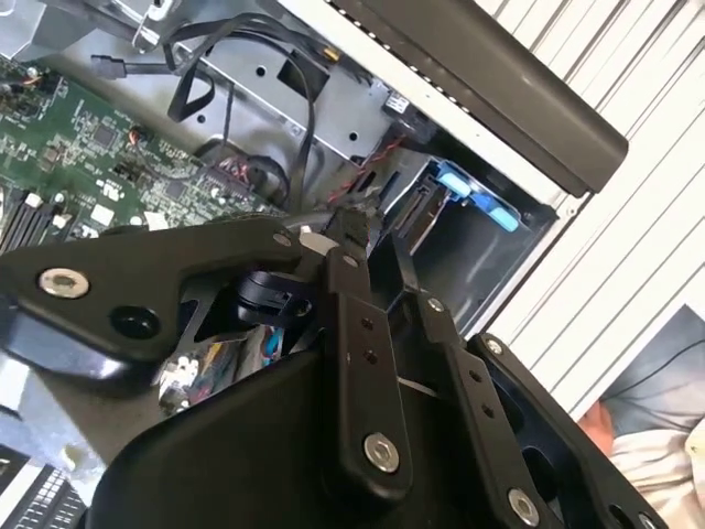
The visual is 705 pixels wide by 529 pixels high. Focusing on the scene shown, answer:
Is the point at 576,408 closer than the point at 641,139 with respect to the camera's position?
No

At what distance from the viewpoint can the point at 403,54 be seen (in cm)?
17.4

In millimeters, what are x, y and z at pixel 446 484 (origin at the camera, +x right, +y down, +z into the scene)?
(16, 37, 73)

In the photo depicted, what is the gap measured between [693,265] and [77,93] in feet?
1.837

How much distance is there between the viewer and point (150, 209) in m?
0.325

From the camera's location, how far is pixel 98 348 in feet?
0.200

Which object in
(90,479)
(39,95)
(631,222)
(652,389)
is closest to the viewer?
(90,479)

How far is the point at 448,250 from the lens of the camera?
0.957 ft

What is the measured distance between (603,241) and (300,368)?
0.413 m

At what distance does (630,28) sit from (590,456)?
0.388 metres

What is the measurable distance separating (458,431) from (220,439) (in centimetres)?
4.3

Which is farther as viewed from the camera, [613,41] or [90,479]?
[613,41]

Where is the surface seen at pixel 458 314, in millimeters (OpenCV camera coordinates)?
(61, 29, 249)

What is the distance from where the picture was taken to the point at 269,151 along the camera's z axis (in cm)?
33.4

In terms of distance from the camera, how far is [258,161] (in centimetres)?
31.6

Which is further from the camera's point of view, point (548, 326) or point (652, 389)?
point (652, 389)

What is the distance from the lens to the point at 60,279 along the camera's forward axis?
6.6cm

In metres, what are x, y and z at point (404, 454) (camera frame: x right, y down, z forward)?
(0.008, 0.029, 0.066)

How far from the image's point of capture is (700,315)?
623 mm

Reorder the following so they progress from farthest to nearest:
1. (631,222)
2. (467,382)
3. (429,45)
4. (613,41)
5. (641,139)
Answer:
1. (631,222)
2. (641,139)
3. (613,41)
4. (429,45)
5. (467,382)

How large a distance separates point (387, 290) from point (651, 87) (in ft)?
1.217

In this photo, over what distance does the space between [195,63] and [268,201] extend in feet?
0.414

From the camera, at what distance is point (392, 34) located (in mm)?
171
